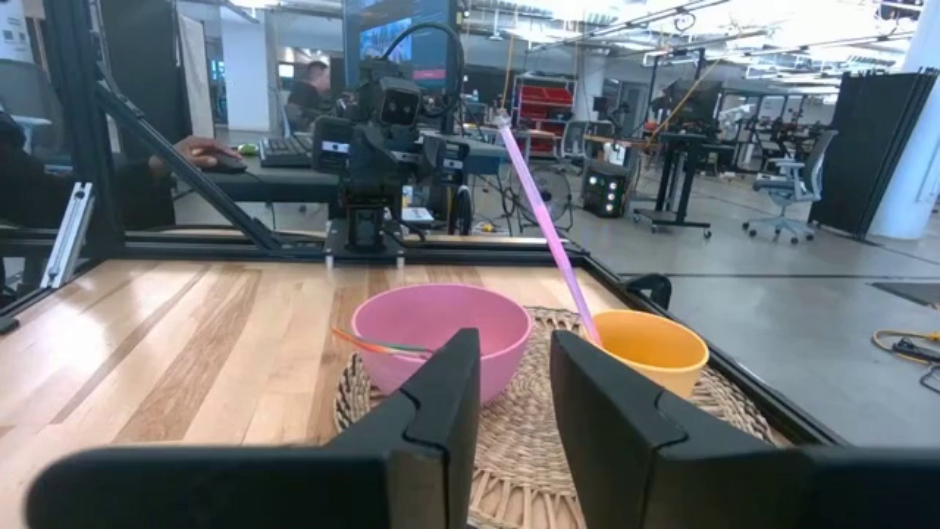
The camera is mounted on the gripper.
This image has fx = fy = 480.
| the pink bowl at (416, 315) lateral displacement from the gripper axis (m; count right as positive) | -0.065 |
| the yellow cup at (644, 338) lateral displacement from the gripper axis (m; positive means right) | 0.115 |
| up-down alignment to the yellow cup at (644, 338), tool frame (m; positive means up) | -0.118 |
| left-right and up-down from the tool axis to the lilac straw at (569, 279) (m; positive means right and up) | (0.050, -0.058) |
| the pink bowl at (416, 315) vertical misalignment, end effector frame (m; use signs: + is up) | -0.152 |
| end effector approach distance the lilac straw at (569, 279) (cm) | 18.2 |
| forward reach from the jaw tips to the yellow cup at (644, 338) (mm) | 213 |
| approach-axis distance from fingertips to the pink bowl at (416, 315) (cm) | 32.0 |
